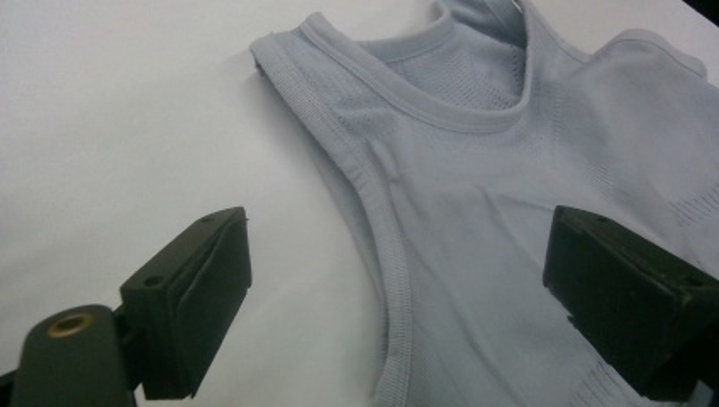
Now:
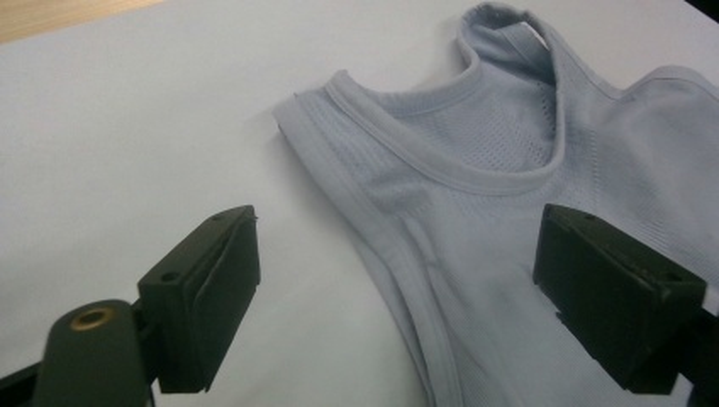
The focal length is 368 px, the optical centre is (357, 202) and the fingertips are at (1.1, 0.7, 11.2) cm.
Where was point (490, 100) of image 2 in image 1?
[461, 54]
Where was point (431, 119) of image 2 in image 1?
[400, 67]
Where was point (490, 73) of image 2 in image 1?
[464, 32]
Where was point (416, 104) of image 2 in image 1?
[386, 50]
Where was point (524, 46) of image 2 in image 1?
[500, 8]
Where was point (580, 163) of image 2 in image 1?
[544, 113]
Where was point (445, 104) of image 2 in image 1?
[414, 53]
